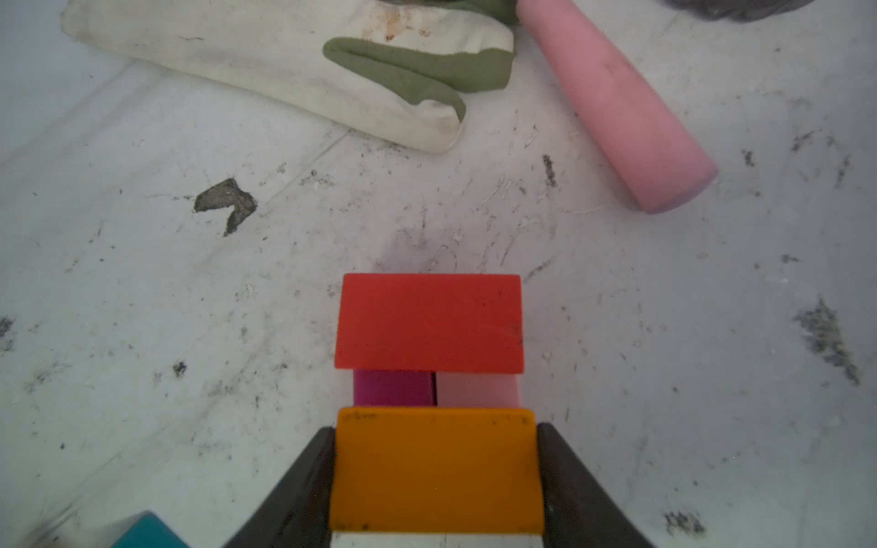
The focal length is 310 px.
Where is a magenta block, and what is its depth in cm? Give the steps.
Location: (394, 388)
Opposite edges: (353, 388), (434, 389)
Apparent size = sqrt((434 - 353)^2 + (389 - 388)^2) = 81 px
Actual size: about 2.9 cm
Depth = focal length * actual size / apparent size = 310 * 2.9 / 81 = 11.1 cm
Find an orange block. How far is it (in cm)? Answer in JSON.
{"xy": [436, 474], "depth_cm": 8.4}
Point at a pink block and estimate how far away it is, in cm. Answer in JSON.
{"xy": [476, 389], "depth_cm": 10.8}
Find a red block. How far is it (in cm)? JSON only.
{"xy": [430, 322], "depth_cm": 10.1}
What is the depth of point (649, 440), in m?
0.113
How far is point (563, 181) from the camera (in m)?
0.138
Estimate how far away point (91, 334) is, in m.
0.141
